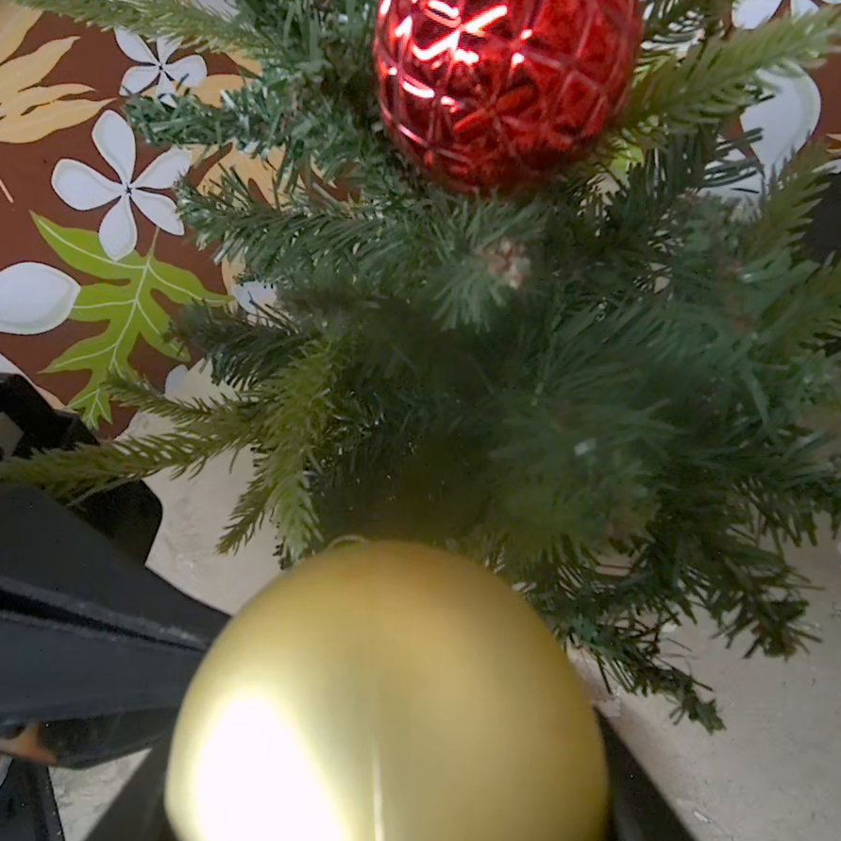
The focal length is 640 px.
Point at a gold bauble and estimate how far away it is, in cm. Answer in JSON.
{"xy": [386, 796], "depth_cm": 6.5}
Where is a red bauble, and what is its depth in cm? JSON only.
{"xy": [506, 44], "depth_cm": 11.4}
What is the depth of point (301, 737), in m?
0.069
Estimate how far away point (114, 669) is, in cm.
12.4
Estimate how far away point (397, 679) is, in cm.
7.0
